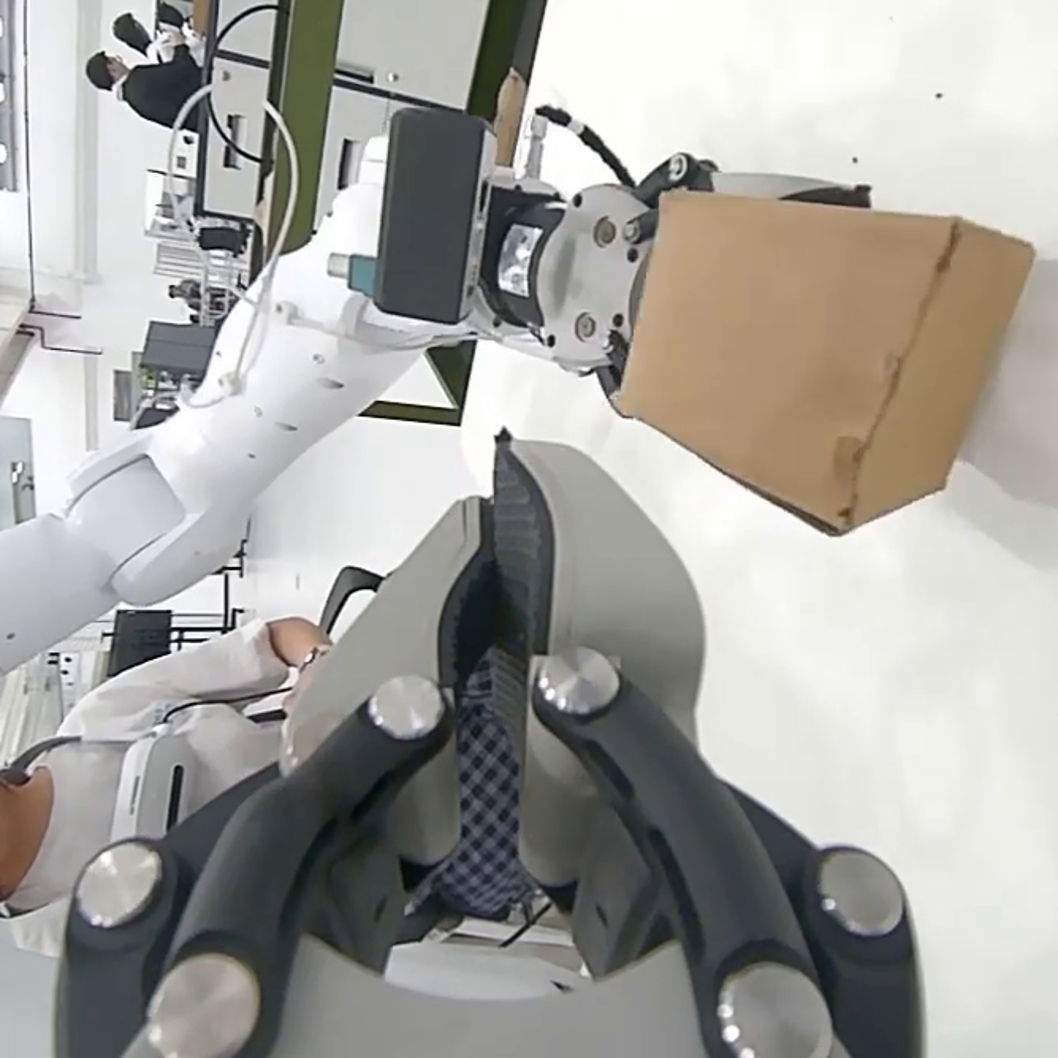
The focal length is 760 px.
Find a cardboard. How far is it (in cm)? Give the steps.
Position in the image: (808, 349)
Edge pixels: (756, 490), (855, 209)
Span in the image = sqrt((855 - 756)^2 + (490 - 209)^2) = 298 px
True span: about 7.8 cm
Distance from the camera = focal length * true span / span in the image = 760 * 7.8 / 298 = 19.9 cm
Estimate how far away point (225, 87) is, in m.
1.41
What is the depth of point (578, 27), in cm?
54.7
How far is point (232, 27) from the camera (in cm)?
130.6
